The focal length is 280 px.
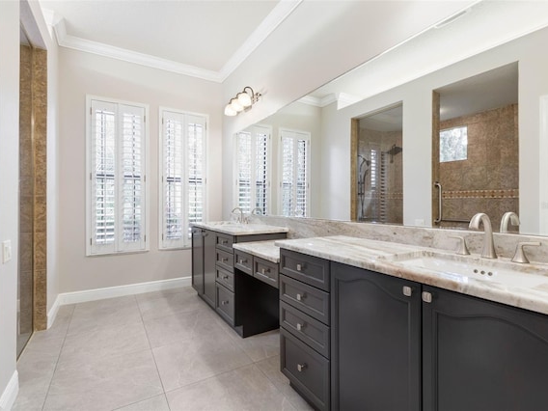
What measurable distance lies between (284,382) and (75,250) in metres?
2.83

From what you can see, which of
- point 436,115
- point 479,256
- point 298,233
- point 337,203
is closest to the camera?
point 479,256

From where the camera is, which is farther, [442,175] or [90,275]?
[90,275]

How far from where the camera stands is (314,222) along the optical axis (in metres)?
2.55

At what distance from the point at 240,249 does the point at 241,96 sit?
6.34 ft

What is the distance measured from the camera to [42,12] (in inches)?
104

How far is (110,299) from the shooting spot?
11.1 ft

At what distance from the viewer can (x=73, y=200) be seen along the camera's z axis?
323 centimetres

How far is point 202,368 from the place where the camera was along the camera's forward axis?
2011 millimetres

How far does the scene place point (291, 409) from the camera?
1.62 meters

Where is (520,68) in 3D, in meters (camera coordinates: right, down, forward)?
(1.10, -0.61, 1.30)

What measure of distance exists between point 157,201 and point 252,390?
8.67 feet

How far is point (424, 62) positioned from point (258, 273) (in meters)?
1.76

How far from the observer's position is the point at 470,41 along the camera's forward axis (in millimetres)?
1452

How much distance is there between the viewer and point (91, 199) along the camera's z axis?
3.29 metres

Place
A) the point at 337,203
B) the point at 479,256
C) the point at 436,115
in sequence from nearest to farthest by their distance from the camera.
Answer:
the point at 479,256, the point at 436,115, the point at 337,203

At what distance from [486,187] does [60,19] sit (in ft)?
12.8

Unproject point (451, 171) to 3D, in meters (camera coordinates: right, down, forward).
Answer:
(0.96, -0.19, 1.57)

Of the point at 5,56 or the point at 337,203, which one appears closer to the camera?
the point at 5,56

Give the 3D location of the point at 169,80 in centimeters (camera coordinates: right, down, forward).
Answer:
(-141, -167, 378)

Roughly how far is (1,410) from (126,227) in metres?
2.22

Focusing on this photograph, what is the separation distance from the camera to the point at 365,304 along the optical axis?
128 centimetres

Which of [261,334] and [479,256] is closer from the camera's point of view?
[479,256]
